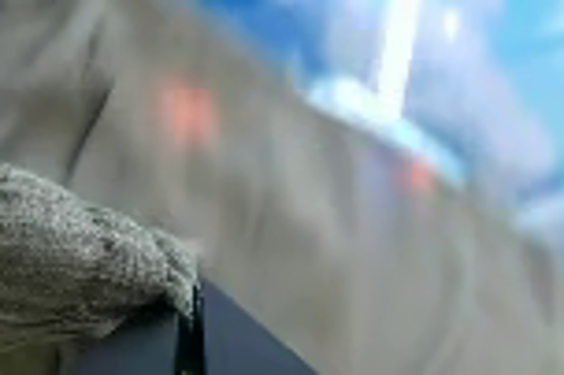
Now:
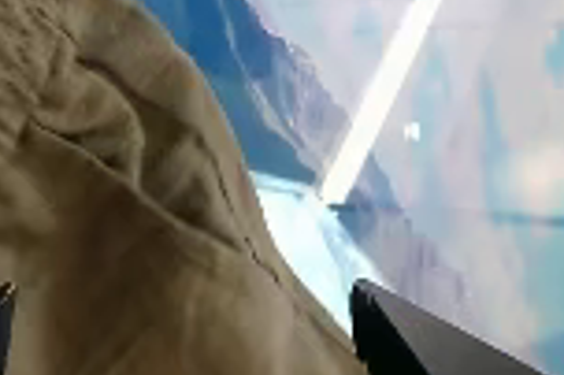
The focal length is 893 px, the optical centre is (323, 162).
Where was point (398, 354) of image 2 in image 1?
on the gripper
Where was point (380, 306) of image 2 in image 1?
on the gripper
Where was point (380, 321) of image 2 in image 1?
on the gripper
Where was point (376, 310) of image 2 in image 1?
on the gripper
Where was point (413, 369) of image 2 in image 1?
on the gripper
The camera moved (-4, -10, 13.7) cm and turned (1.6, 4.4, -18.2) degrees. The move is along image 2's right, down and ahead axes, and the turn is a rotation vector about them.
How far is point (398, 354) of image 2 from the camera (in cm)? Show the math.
Same point in image 1: it moves with the camera, so can't triangulate
Estimated depth ≈ 13.9 cm
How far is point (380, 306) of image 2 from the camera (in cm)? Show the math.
Same point in image 1: it moves with the camera, so can't triangulate
Estimated depth ≈ 15.0 cm
